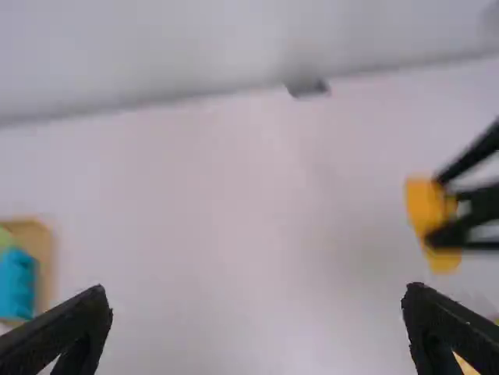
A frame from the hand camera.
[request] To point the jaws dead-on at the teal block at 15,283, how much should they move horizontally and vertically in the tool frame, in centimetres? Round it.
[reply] 21 centimetres to the left; 12 centimetres down
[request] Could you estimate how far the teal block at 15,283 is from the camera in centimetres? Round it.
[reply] about 27 centimetres
